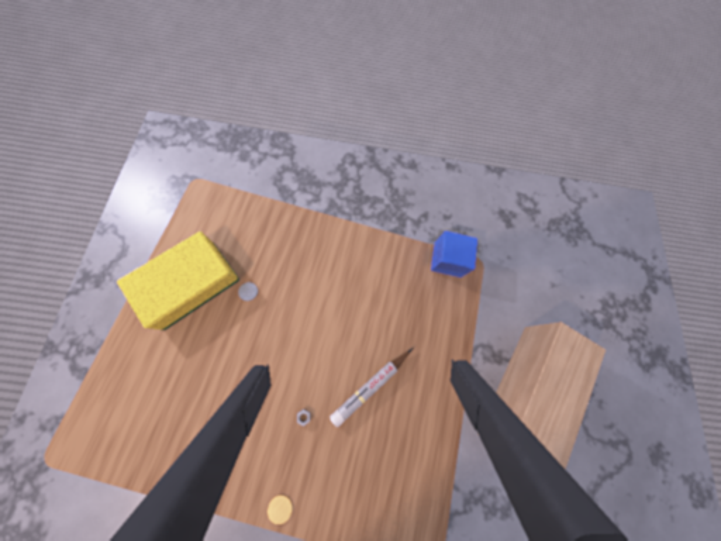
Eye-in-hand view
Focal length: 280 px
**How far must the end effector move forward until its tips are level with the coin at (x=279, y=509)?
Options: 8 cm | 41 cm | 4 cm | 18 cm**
8 cm

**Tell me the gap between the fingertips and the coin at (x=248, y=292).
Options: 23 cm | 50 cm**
23 cm

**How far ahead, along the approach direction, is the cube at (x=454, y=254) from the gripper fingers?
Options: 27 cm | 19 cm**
19 cm

